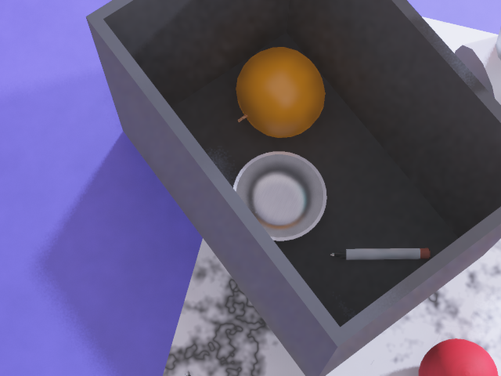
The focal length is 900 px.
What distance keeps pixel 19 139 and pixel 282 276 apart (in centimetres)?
37.1

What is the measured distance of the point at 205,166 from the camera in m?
0.627

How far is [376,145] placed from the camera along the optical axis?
866 mm

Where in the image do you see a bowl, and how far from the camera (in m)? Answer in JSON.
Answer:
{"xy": [282, 193], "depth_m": 0.845}

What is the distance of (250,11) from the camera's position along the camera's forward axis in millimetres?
811

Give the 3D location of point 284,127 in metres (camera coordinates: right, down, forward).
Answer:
(0.031, -0.055, 0.813)

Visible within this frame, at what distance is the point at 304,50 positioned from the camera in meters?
0.892

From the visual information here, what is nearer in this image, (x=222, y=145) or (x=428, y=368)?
(x=428, y=368)

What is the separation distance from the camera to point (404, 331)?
0.812 m

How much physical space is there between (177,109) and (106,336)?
0.227 metres

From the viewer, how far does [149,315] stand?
2.674ft

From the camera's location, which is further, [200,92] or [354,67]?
[200,92]

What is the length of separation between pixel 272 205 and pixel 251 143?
0.066m

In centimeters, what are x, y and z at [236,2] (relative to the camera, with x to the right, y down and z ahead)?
(-1.3, -16.0, 77.9)

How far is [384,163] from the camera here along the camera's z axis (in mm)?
860

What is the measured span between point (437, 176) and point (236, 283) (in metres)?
0.204

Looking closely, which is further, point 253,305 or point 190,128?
point 190,128

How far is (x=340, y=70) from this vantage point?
0.839 meters
